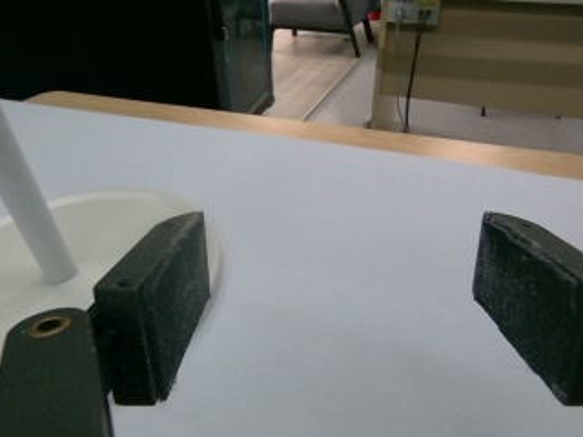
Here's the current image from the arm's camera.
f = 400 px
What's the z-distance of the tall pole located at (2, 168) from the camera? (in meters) 0.221 meters from the camera.
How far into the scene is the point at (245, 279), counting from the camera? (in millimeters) It's roughly 277 millimeters from the lens.
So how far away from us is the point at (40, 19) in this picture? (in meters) Roughly 1.215 meters.
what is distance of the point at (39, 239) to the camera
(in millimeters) About 251 millimeters.
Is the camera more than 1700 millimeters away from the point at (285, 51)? Yes
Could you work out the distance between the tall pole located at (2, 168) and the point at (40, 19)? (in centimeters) roughly 129.1 centimeters
